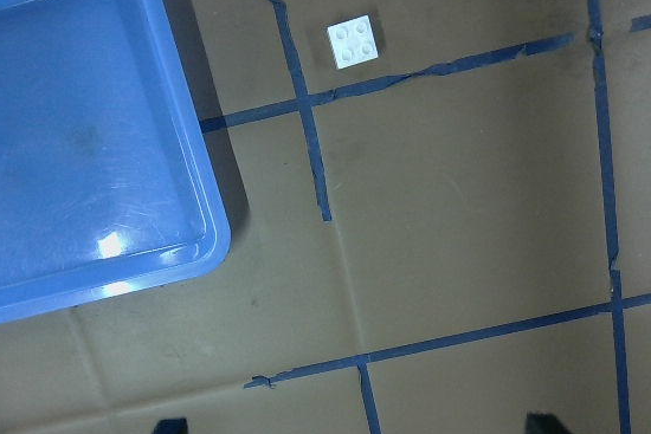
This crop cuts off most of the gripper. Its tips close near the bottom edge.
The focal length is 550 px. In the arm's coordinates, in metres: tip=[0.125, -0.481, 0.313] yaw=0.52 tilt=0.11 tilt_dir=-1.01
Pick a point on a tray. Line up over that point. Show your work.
Tray: pixel (50, 123)
Spot straight below the gripper: (324, 216)
Offset right in the image ≈ -0.223 m
Offset up in the image ≈ 0.084 m
Image right, in the arm's axes = (cos(yaw), sin(yaw)) = (cos(0.52), sin(0.52)) = (0.868, 0.497)
Image up, in the arm's axes = (-sin(yaw), cos(yaw)) = (-0.497, 0.868)
Move = offset right × image right + offset up × image up = -0.223 × (0.868, 0.497) + 0.084 × (-0.497, 0.868) = (-0.235, -0.038) m
Goal = tip + move = (0.125, -0.481) + (-0.235, -0.038) = (-0.110, -0.519) m
Distance to move = √((-0.235)² + (-0.038)²) = 0.238 m
Lined up to begin with (within 0.02 m)? 0.238 ≥ 0.02, so no
